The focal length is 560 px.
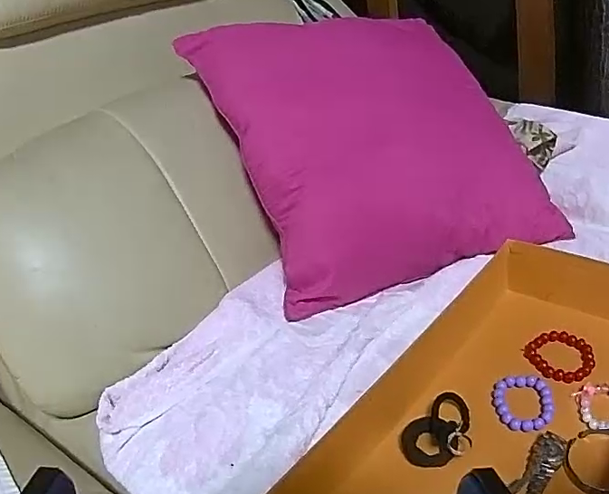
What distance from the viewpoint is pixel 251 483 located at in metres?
0.39

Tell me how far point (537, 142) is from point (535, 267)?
29.2cm

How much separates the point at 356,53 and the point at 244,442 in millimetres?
458

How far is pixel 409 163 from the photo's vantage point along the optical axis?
1.935 ft

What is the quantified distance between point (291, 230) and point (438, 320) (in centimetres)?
19.5

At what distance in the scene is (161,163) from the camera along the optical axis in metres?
0.59

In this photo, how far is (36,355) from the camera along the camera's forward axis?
1.629 ft

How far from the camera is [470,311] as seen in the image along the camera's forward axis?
475 millimetres

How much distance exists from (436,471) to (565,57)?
100.7 cm

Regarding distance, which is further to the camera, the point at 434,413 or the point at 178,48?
the point at 178,48

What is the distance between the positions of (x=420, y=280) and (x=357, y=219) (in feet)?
0.32

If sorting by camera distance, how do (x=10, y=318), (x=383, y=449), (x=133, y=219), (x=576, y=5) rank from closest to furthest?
(x=383, y=449)
(x=10, y=318)
(x=133, y=219)
(x=576, y=5)

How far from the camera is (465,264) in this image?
59.6 centimetres

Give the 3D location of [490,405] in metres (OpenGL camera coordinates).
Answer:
(0.148, -0.121, -0.409)

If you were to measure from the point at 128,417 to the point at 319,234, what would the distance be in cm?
25.5

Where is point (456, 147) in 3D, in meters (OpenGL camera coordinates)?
(0.176, 0.118, -0.622)

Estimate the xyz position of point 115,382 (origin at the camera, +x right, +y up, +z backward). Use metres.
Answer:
(-0.187, -0.131, -0.515)

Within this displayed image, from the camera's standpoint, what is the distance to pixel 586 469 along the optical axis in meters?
0.34

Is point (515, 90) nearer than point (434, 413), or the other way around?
point (434, 413)

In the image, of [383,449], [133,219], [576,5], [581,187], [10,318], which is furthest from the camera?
[576,5]

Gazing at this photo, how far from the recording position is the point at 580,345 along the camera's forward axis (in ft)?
1.46

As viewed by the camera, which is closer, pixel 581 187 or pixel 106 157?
pixel 106 157

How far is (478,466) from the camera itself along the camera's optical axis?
14.10 inches
